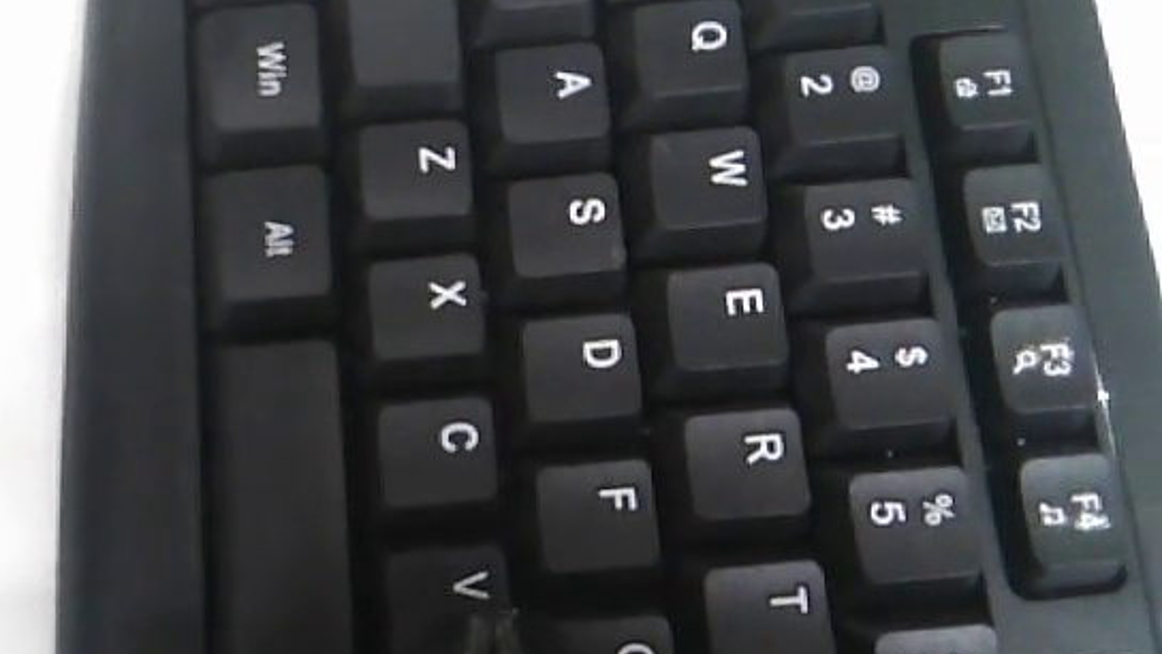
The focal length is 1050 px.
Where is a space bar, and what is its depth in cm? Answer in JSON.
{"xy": [276, 471], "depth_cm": 13.1}
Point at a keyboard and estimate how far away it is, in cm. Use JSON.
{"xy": [703, 323], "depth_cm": 13.3}
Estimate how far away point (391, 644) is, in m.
0.13
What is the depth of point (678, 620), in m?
0.13
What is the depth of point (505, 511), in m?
0.13
